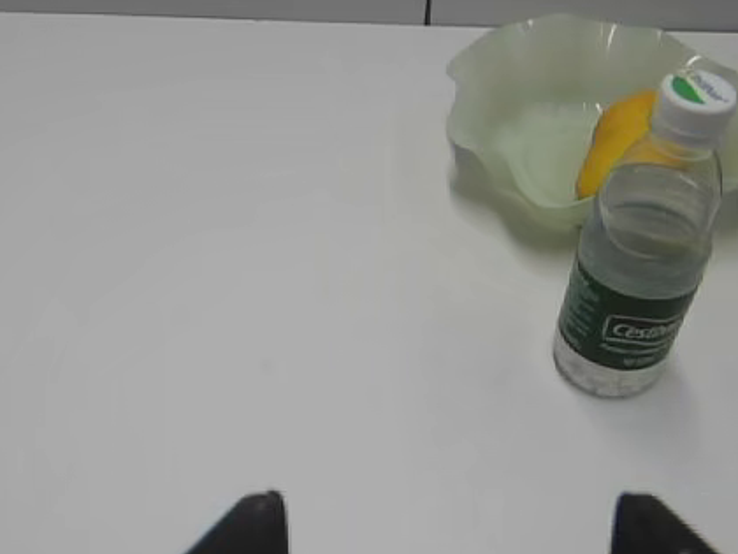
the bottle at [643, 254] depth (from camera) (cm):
38.4
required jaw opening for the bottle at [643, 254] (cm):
5.5
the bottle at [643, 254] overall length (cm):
16.9
